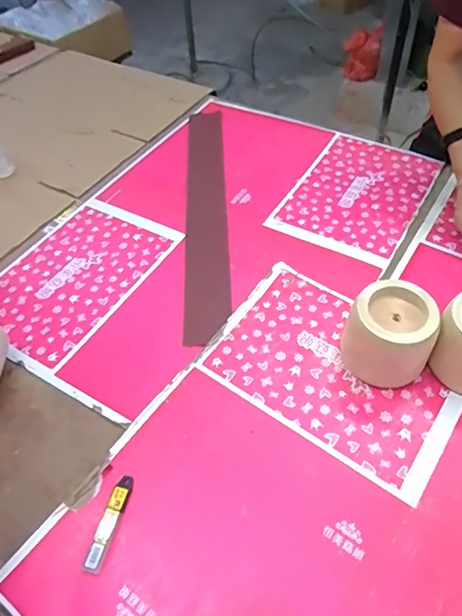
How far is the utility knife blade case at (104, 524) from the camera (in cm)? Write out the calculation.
Edges: (128, 475), (88, 572)
Real size ≈ 14.6 cm
Size in pixels = √((128 − 88)² + (572 − 475)²) = 105 px
Focal length ≈ 470 px
Distance = focal length × real size / size in pixels = 470 × 14.6 / 105 = 65.4 cm
